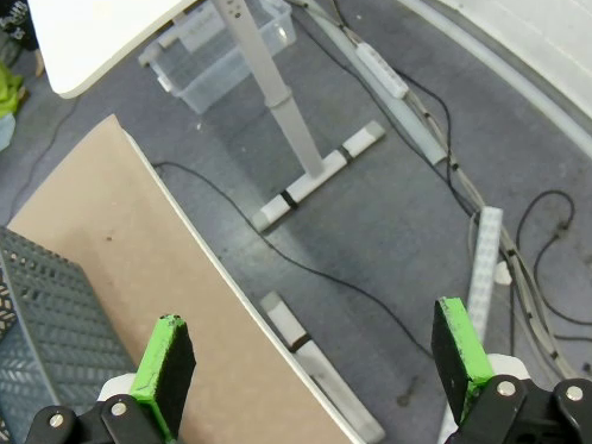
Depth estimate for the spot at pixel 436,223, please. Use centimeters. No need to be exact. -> 123
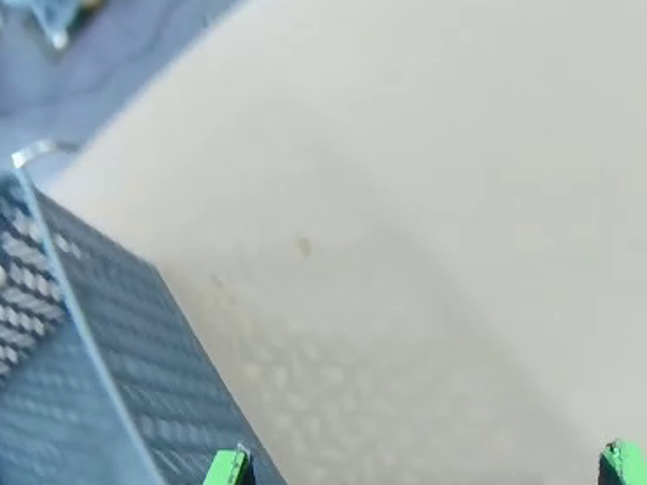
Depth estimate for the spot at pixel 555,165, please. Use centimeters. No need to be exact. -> 33
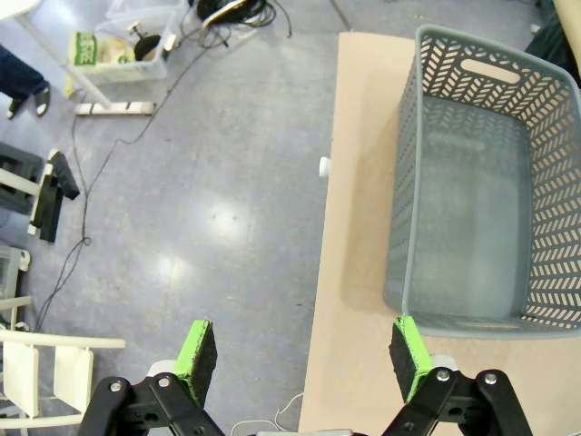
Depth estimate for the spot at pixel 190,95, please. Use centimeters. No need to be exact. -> 141
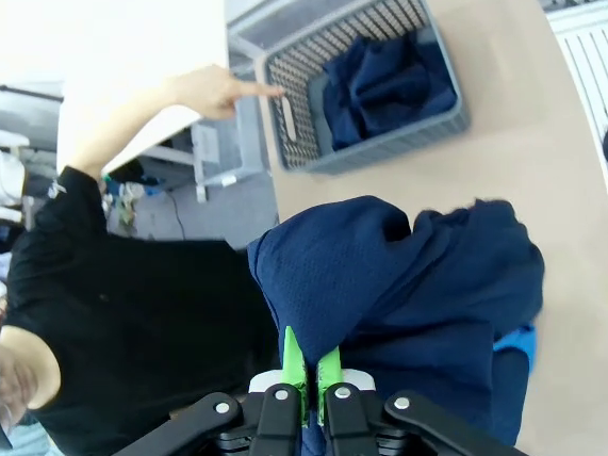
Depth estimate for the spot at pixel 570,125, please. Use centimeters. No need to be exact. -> 47
